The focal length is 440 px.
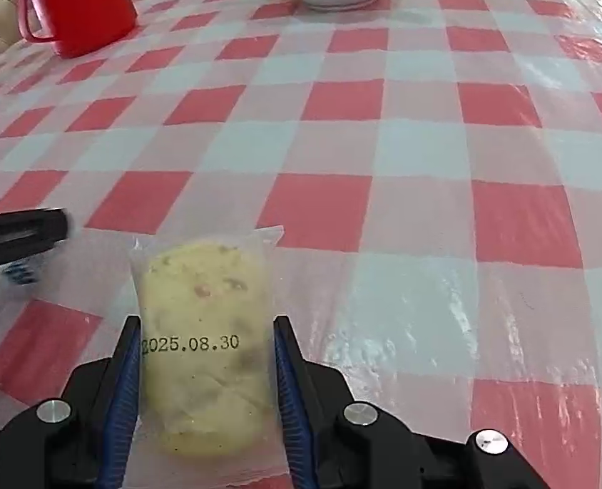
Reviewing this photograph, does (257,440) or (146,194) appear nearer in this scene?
(257,440)

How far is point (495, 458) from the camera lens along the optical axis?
2.56 inches

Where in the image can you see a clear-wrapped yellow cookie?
(202, 339)

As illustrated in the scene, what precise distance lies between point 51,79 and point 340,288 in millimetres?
493

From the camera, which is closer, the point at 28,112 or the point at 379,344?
the point at 379,344

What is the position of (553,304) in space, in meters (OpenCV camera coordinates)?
(0.110, 0.026, 0.166)

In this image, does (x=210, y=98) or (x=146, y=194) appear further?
(x=210, y=98)

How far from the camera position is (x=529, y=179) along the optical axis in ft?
0.716

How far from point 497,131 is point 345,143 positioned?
0.324 ft

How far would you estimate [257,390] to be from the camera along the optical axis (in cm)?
11.6

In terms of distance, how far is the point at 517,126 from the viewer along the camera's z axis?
251 mm

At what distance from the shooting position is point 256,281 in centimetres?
13.1

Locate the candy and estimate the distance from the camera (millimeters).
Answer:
(21, 275), 223 millimeters

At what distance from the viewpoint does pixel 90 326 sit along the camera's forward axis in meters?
0.193

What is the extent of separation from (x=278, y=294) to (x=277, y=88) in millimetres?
198

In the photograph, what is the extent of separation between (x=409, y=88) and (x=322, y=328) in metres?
0.202

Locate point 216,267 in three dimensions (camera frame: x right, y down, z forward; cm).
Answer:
(-2.5, 0.7, 13.1)

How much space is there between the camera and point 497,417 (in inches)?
5.50

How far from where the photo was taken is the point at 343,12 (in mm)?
431
